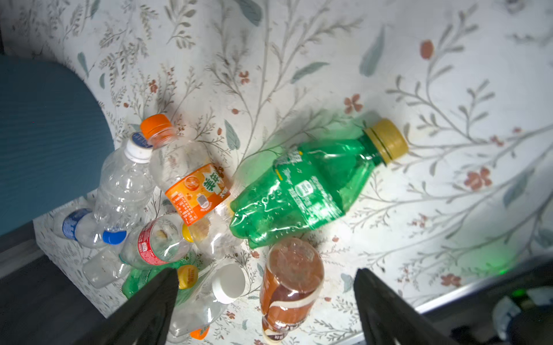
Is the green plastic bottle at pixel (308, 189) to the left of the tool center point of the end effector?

No.

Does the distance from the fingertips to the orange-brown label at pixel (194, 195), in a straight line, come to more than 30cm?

No.

